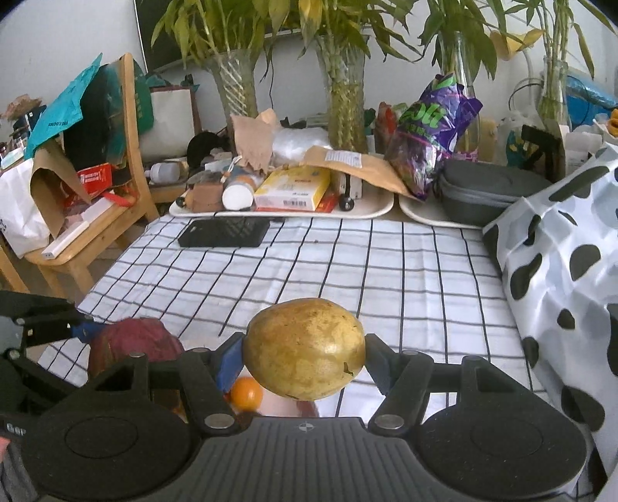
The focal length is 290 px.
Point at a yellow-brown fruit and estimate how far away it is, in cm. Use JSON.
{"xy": [305, 348], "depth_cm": 11.3}
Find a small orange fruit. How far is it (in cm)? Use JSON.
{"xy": [245, 394], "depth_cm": 21.2}
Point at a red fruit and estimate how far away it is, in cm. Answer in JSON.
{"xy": [135, 342], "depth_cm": 15.0}
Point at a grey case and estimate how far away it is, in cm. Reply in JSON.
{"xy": [491, 193], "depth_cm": 32.6}
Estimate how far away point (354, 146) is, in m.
0.51
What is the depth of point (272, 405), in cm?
22.2
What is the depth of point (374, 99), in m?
0.86
